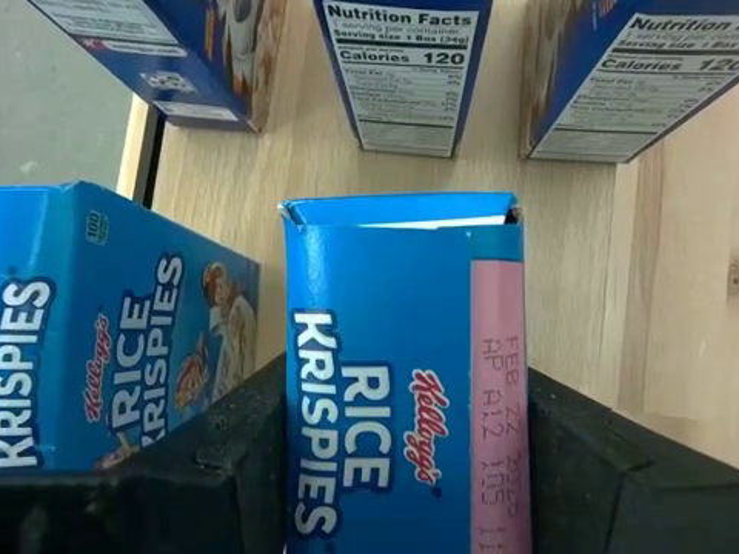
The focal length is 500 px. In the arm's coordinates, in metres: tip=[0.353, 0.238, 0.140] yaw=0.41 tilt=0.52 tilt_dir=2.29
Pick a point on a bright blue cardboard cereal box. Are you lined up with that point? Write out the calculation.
Bright blue cardboard cereal box: at (407, 391)
Going straight down, the gripper lands at: (393, 368)
Gap right in the image ≈ 0.006 m
Gap up in the image ≈ -0.002 m
Image right, in the arm's axes = (cos(yaw), sin(yaw)) = (cos(0.41), sin(0.41)) = (0.917, 0.399)
Image up, in the arm's axes = (-sin(yaw), cos(yaw)) = (-0.399, 0.917)
Move = gap right × image right + gap up × image up = 0.006 × (0.917, 0.399) + (-0.002) × (-0.399, 0.917) = (0.006, 0.001) m
Target = tip + move = (0.353, 0.238) + (0.006, 0.001) = (0.359, 0.239) m
Length of the move = √(0.006² + 0.001²) = 0.006 m
Lined up (within 0.02 m)? 0.006 < 0.02, so yes
